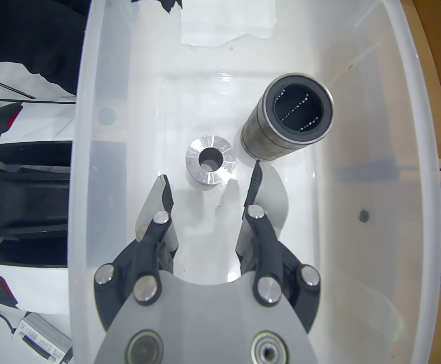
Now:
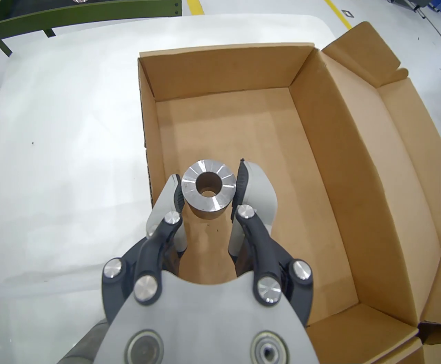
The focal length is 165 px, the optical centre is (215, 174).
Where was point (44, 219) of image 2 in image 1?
[202, 26]
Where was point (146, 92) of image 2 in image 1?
out of view
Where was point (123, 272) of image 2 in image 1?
on the gripper
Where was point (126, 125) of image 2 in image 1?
out of view
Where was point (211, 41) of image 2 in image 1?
out of view
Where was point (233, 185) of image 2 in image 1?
moved
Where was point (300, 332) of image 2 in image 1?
on the gripper
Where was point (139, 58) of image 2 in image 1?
out of view
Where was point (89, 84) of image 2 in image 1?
out of view
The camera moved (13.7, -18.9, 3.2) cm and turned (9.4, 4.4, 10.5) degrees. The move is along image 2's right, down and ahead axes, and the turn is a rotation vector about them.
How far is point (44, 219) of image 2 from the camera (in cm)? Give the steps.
Same point in image 1: (202, 26)
Lens distortion: too large to triangulate
Estimated depth ≈ 17.9 cm
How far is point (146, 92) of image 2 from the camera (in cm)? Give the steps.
Same point in image 1: out of view, so can't triangulate
Estimated depth ≈ 17.9 cm
